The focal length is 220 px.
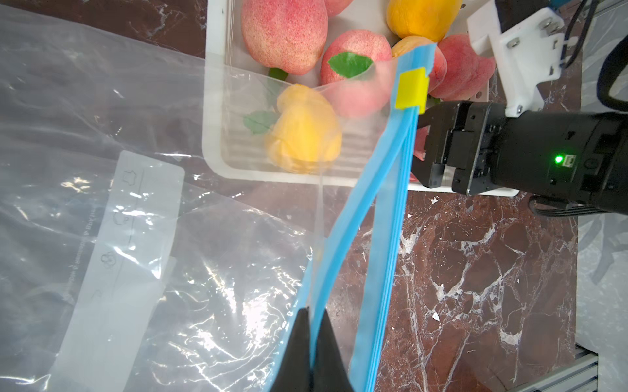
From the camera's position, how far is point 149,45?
20.1 cm

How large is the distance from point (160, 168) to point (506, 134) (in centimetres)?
28.8

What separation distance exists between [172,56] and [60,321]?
0.749ft

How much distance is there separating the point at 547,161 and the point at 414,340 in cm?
27.1

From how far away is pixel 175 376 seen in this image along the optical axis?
0.675ft

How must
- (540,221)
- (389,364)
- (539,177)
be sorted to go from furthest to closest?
(540,221), (389,364), (539,177)

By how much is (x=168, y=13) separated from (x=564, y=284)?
767mm

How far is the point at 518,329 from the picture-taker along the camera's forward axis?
0.40m

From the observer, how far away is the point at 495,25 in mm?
165

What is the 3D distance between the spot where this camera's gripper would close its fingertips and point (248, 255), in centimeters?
14.9

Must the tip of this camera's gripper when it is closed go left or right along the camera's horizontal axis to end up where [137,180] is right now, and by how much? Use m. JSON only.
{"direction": "left", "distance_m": 0.153}

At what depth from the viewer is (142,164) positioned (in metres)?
0.20

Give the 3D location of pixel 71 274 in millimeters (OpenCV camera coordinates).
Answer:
(-194, 60, 176)

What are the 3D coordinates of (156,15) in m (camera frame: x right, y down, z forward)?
(-0.145, -0.155, 0.203)

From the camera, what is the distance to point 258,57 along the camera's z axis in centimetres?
19.4

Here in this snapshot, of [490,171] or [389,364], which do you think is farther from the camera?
[389,364]

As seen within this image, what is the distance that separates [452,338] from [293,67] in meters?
0.42

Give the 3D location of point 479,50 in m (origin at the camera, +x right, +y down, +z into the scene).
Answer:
(0.137, -0.111, 0.179)

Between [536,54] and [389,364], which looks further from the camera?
[389,364]

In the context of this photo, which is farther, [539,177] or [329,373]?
[539,177]

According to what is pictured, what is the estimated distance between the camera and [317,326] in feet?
0.26

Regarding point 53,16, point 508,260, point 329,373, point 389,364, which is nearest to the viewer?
point 329,373

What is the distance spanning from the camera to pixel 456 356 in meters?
0.34

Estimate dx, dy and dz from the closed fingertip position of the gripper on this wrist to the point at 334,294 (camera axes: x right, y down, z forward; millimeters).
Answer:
(26, 63, 173)

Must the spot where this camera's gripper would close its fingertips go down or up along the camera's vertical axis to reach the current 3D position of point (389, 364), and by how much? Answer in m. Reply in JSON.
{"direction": "down", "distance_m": 0.164}

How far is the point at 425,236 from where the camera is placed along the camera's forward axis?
0.32 meters

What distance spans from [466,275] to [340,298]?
22.3 centimetres
